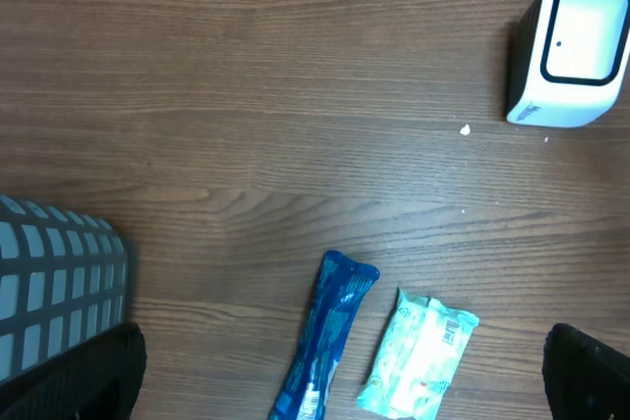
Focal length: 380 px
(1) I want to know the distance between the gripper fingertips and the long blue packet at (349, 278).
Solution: Roughly 11.2in
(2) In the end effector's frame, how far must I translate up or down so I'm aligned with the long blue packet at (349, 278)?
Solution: Down 6.0in
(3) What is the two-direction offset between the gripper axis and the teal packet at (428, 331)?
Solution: Right 3.5in and down 7.8in
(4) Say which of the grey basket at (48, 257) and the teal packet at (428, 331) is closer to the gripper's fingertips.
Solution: The grey basket
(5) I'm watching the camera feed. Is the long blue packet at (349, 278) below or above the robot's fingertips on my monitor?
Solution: Above
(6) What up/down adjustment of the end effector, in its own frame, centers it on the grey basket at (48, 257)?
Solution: Down 2.6in
